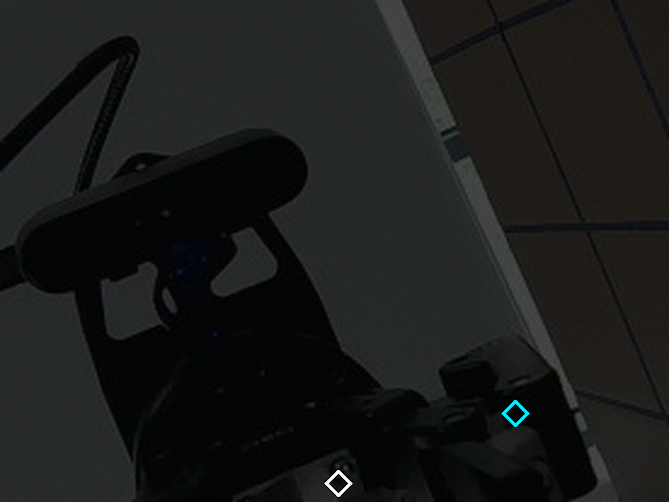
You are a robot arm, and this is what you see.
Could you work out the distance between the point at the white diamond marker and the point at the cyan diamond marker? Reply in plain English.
My estimate is 4.6 centimeters.
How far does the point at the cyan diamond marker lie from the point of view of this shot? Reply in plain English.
26.2 centimeters.
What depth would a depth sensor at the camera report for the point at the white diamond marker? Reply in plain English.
24.4 centimeters, roughly.
